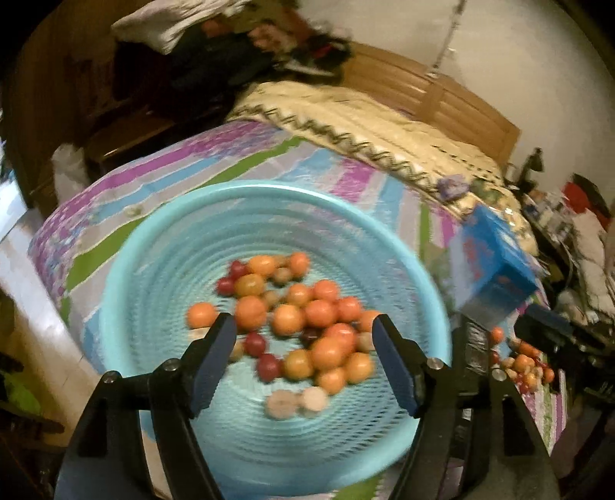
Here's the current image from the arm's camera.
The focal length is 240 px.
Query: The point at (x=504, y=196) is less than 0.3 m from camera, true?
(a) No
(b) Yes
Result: a
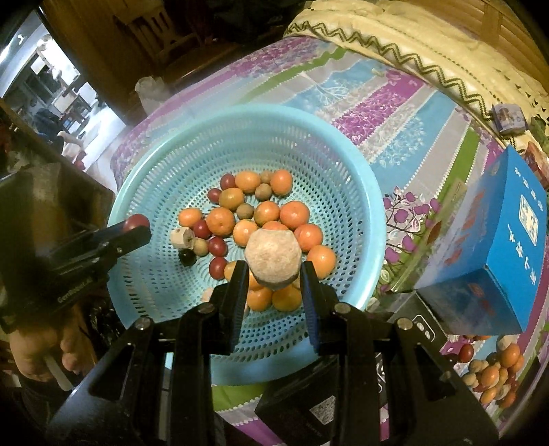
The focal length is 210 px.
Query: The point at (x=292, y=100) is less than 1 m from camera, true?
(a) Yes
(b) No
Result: a
